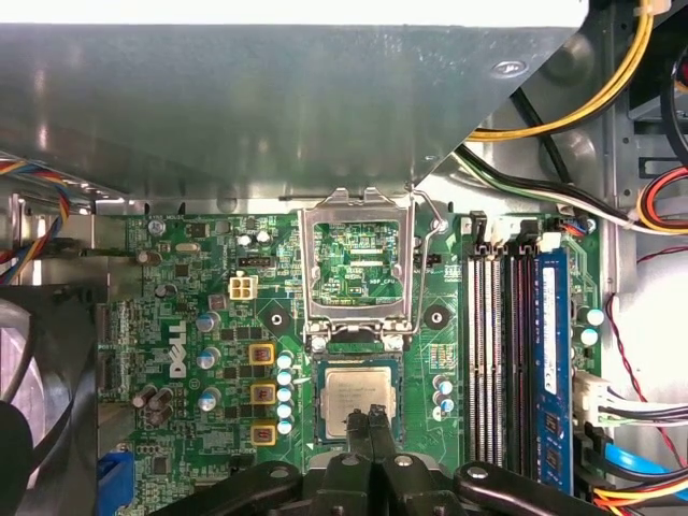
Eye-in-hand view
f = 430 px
Subtracting the depth of the spot at (427,88) from that of the spot at (446,181) gives 131 mm.
The cpu seen at (349,392) has a depth from the camera of 195 mm.
Looking through the camera, the spot at (570,66) is about 218 mm away.
The distance between the lens and the spot at (651,304) is 217 mm.
The distance between the lens and the spot at (477,66) is 73 mm.
The spot at (311,111) lies at roughly 94 mm from the camera.
Along the camera's viewing axis, the spot at (507,87) is 82 mm out.
